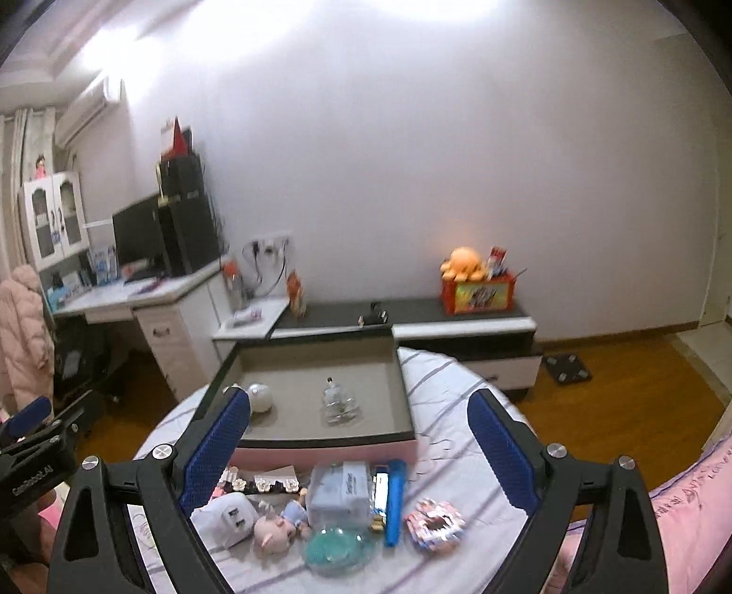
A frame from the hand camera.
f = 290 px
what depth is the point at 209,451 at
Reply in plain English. It's 2.8 in away.
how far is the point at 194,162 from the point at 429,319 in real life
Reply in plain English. It comes to 53.7 in.
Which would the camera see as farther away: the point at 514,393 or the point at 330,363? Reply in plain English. The more distant is the point at 514,393.
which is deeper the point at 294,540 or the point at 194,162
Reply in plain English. The point at 194,162 is more distant.
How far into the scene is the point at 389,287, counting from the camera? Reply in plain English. Roughly 57.9 in.
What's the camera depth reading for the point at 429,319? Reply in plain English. That's 48.9 in.
